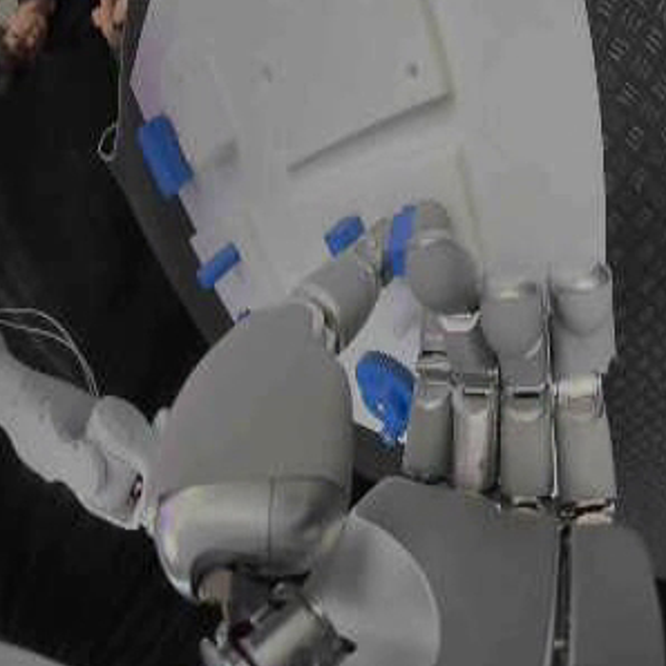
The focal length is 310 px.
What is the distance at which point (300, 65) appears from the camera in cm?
11.9

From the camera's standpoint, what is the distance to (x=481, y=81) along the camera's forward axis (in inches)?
3.19

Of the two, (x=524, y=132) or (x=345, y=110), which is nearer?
(x=524, y=132)

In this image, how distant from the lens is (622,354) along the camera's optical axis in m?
0.097

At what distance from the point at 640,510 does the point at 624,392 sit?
0.380 ft

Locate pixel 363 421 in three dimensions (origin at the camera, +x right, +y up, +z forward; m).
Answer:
(0.031, -0.076, 0.324)

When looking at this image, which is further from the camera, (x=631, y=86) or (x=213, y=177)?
(x=213, y=177)

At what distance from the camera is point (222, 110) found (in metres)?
0.180

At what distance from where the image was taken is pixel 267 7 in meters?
0.112

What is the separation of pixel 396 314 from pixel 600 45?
14.8 cm

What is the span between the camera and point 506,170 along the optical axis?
0.305 feet

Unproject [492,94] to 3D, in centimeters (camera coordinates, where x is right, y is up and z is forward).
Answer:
(5.2, 6.6, 8.1)

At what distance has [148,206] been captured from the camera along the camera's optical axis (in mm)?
470

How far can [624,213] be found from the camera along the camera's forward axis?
0.235 ft

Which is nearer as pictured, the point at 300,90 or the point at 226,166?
the point at 300,90

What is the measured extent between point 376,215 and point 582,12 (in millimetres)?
108

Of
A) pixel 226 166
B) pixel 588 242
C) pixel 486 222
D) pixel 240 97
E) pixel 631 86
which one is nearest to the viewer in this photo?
pixel 631 86

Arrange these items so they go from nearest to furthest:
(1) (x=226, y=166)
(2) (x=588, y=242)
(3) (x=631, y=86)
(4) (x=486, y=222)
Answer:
1. (3) (x=631, y=86)
2. (2) (x=588, y=242)
3. (4) (x=486, y=222)
4. (1) (x=226, y=166)

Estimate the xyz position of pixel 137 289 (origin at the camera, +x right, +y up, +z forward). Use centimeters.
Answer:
(-47.0, 7.3, 65.9)

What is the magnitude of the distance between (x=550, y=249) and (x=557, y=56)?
0.059 m

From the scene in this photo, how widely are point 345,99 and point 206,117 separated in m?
0.115

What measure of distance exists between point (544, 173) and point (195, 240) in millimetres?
335

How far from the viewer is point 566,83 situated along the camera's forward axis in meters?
0.062
